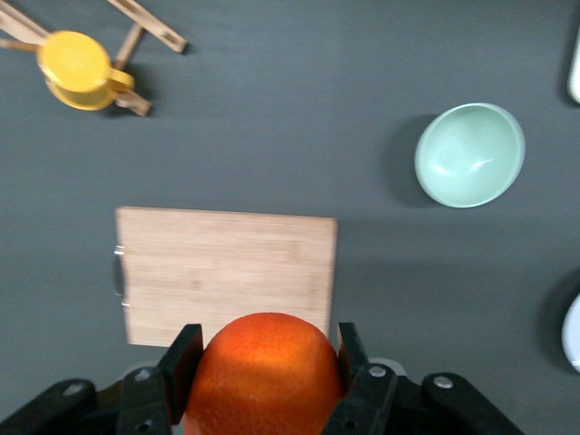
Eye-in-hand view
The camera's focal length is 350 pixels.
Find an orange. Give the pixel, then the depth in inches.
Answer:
(264,372), 5 inches
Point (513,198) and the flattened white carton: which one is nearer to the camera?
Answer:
no flattened white carton visible
